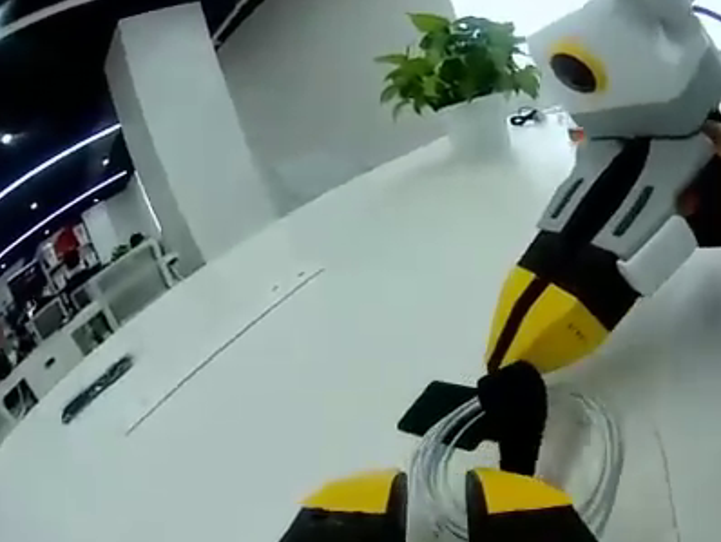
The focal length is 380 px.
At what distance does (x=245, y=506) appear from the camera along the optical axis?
0.166m

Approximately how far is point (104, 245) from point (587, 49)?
201.75 inches

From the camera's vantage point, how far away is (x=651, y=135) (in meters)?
0.116

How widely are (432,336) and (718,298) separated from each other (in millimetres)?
183

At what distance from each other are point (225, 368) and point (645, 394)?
0.326 m

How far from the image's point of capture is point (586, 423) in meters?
0.130

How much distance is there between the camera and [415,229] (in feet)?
1.527

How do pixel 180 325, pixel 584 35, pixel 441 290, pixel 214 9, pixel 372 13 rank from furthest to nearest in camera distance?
pixel 214 9 > pixel 372 13 > pixel 180 325 > pixel 441 290 > pixel 584 35

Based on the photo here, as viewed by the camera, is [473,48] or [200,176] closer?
[473,48]

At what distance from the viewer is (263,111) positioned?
333.8 centimetres

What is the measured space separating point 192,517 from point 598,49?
0.292 m

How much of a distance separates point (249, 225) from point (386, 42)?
1628 mm

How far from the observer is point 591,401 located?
13.8cm

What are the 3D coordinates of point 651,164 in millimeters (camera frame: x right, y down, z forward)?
(112, -45, 115)

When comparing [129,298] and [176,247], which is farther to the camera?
[176,247]

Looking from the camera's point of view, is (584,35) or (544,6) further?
(544,6)

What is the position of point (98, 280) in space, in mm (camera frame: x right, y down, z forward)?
(-1426, 23, 1711)

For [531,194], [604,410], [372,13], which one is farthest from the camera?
[372,13]

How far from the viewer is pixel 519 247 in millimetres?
309

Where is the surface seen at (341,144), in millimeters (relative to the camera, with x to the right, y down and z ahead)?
(-177, -1022, 2991)

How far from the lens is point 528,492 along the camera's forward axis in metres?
0.081

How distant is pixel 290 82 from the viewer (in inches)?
117.30

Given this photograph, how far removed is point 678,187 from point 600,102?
0.149 ft
